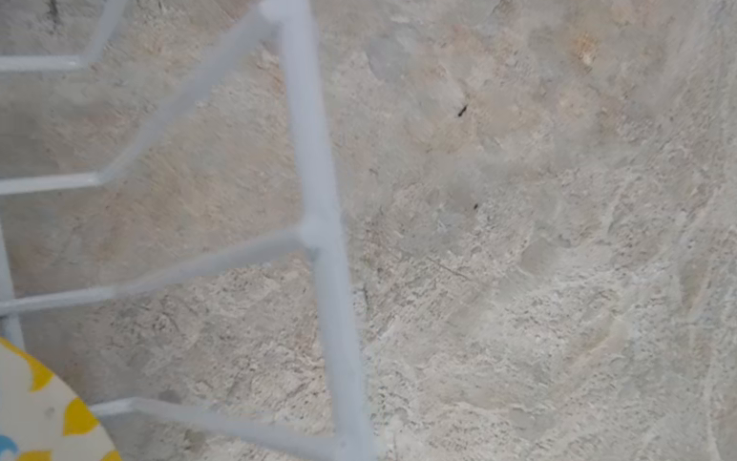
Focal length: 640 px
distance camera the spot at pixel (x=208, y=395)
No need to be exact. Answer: 183 millimetres
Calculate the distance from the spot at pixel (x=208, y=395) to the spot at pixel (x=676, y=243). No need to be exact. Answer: 188 millimetres
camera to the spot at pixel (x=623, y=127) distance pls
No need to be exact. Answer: 250 millimetres
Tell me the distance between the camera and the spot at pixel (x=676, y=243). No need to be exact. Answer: 255 millimetres
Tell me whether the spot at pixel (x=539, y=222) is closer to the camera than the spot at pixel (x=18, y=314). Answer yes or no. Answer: no
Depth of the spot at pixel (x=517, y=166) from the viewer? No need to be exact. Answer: 230 millimetres
